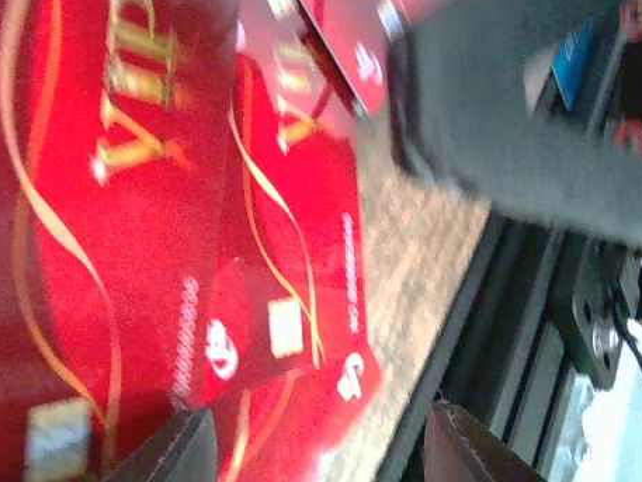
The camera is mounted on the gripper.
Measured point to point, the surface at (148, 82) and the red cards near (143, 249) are 2.8 centimetres apart.
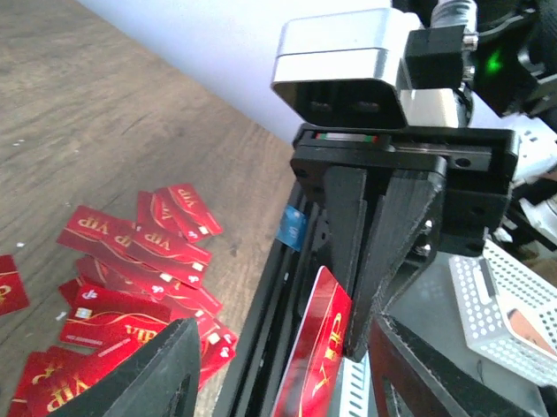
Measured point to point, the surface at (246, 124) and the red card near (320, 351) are 57.3 centimetres apart.
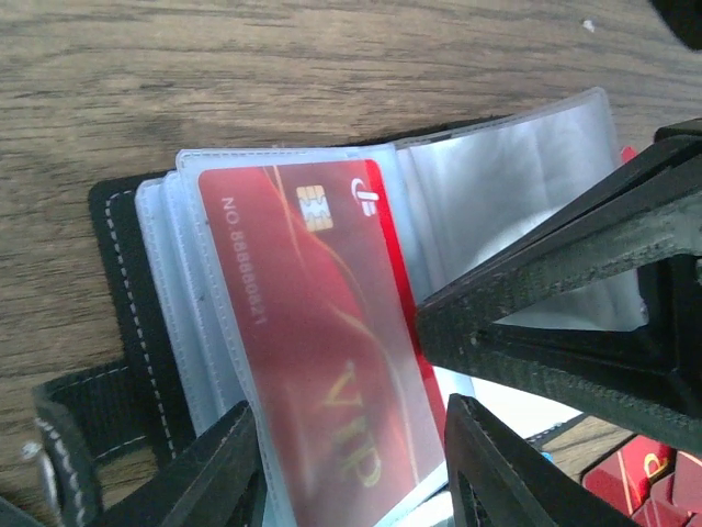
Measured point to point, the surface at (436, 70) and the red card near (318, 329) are 9.7 centimetres apart.
